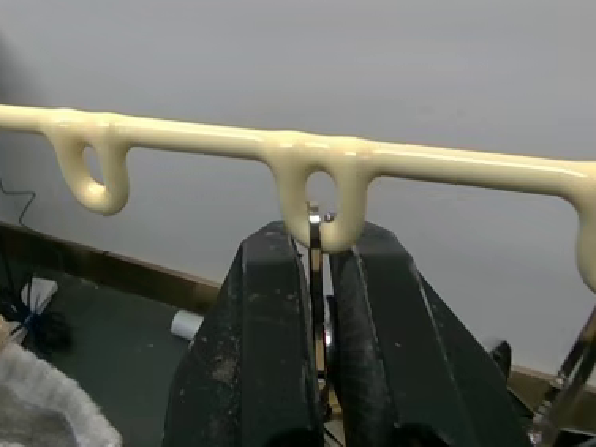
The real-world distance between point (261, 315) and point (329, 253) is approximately 2 centimetres.
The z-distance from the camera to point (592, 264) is 8 centimetres.
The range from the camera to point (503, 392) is 7 centimetres.
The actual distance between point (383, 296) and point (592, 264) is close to 3 centimetres.
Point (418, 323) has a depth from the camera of 7 centimetres.
